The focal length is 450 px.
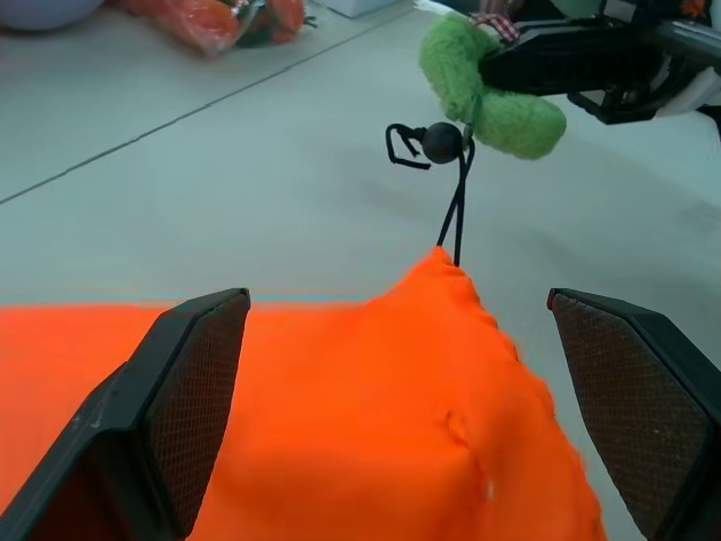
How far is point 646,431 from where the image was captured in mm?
70

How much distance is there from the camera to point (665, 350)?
0.069 m

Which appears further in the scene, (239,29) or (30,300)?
(239,29)

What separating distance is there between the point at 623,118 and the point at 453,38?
106 millimetres

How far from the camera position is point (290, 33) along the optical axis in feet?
1.332

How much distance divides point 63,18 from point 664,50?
0.377 m

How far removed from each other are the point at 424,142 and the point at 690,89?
135 millimetres

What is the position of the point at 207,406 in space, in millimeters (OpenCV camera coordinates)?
(-27, 24, 78)

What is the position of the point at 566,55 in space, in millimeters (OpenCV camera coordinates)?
(92, -96, 199)

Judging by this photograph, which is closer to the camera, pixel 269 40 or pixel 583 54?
pixel 583 54

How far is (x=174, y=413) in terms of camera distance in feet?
0.215

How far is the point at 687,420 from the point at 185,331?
75 millimetres

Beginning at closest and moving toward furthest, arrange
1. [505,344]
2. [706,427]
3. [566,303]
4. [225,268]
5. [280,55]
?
[706,427] < [566,303] < [505,344] < [225,268] < [280,55]

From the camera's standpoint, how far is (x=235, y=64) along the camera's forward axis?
1.198 ft

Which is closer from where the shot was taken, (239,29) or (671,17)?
(671,17)

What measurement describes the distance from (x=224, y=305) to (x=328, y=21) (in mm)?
485

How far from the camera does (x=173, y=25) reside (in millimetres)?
338

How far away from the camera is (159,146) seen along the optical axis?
0.880 feet

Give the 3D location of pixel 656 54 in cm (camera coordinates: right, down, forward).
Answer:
(13.8, -10.1, 20.8)

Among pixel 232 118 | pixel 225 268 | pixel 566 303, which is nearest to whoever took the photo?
pixel 566 303

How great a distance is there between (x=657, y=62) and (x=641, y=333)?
7.87 inches

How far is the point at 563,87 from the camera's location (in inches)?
8.24

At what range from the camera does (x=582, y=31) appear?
0.199 meters
